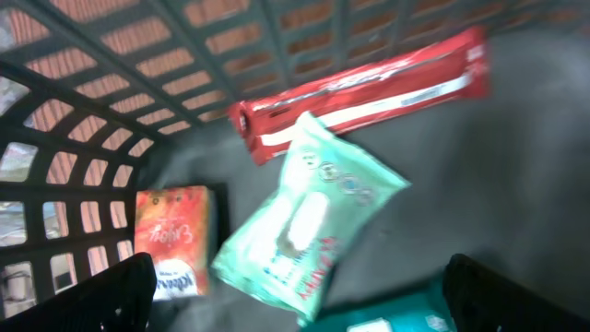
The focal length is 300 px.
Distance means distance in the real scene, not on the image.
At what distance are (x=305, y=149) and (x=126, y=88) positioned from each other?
0.110 m

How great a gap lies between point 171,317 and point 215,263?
6.3cm

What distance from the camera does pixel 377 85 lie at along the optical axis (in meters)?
0.201

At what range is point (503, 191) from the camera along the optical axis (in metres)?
0.210

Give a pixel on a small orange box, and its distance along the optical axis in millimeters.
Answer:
(171,241), 200 millimeters

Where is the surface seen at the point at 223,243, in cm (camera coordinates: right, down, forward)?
(-5.6, 5.9, 22.6)

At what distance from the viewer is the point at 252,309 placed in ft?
0.719

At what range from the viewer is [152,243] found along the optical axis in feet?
0.661

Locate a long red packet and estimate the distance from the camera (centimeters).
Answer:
(370, 88), 20.2 centimeters

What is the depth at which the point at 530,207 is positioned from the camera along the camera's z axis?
0.206 meters

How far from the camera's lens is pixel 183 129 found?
0.224 metres

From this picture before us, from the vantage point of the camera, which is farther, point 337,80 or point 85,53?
point 337,80

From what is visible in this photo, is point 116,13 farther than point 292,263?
No

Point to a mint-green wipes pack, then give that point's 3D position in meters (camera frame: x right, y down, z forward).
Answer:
(304, 212), at (0.005, 0.030, 0.194)

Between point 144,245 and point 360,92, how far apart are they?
180mm

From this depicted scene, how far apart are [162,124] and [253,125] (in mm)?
63

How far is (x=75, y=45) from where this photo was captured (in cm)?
12.3

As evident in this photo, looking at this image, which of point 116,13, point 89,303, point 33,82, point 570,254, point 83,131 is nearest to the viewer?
point 89,303

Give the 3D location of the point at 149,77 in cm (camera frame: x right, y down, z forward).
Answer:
(-7.7, -4.7, 15.5)

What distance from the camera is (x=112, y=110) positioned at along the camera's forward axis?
0.575ft
